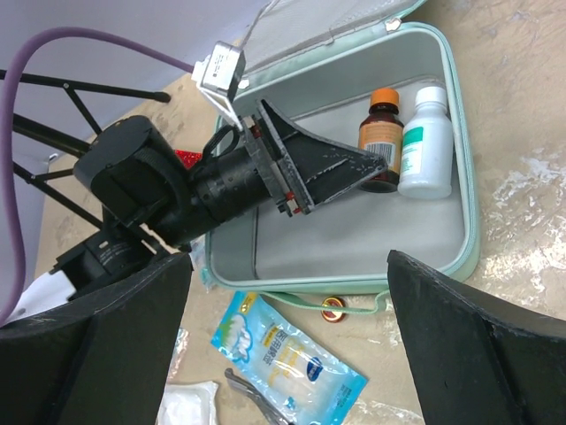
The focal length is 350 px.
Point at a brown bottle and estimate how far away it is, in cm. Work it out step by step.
Position in the image: (382, 127)
Edge pixels: (376, 192), (385, 88)
Apparent size = √((385 - 376)² + (192 - 88)²) = 104 px
True size ≈ 10.4 cm
Depth = focal length × true size / apparent size = 350 × 10.4 / 104 = 35.0 cm
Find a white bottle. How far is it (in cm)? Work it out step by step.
Position in the image: (427, 135)
Edge pixels: (424, 199), (429, 87)
Apparent size = √((429 - 424)² + (199 - 87)²) = 112 px
True size ≈ 10.3 cm
Depth = focal length × true size / apparent size = 350 × 10.3 / 112 = 32.2 cm
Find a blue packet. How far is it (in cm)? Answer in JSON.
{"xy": [313, 389], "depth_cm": 34.4}
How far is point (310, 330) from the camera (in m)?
0.371
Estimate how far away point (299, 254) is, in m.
0.394
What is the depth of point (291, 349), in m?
0.358
